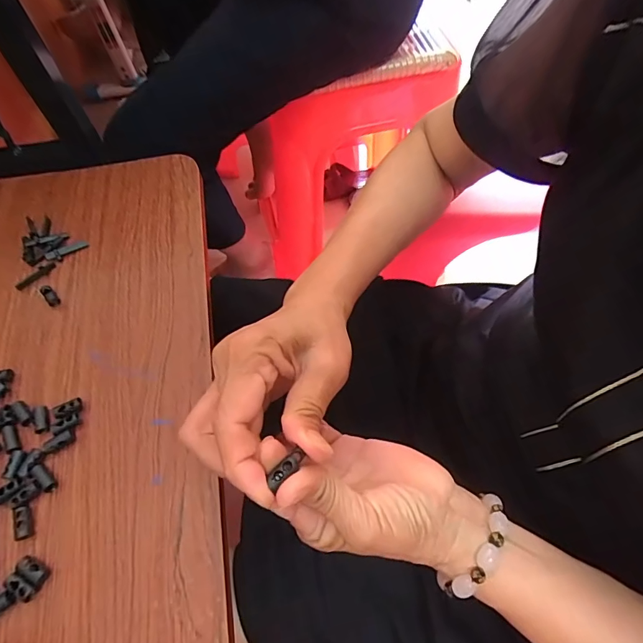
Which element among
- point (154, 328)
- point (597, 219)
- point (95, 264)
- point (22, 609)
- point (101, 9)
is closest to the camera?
point (597, 219)

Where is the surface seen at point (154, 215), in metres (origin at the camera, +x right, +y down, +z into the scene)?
(-0.158, -0.100, 0.385)

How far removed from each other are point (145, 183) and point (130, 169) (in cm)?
3.2

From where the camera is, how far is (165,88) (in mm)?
511

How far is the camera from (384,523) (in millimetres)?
209

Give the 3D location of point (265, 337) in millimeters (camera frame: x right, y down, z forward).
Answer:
(-30, 9, 218)

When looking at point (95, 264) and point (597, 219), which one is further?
point (95, 264)

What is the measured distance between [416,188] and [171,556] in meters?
0.321

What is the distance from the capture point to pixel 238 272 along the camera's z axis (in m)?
0.854

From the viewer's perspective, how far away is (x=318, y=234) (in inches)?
31.05

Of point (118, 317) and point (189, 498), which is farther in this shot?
point (118, 317)

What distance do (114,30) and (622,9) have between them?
130.6cm

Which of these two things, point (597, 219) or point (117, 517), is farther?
point (117, 517)

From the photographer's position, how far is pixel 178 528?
0.851 feet

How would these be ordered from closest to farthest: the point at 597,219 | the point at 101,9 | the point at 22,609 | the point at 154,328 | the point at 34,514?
the point at 597,219
the point at 22,609
the point at 34,514
the point at 154,328
the point at 101,9

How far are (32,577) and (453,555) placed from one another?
9.62 inches

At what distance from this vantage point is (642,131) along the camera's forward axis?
0.589 ft

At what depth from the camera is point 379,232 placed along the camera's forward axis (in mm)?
317

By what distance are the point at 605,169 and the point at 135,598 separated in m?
0.344

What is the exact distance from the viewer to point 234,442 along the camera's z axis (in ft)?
0.643

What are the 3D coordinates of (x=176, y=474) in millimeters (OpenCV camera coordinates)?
(-97, 102, 274)

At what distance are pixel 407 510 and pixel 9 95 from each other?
55.6 centimetres

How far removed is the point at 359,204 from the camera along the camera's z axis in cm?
33.1
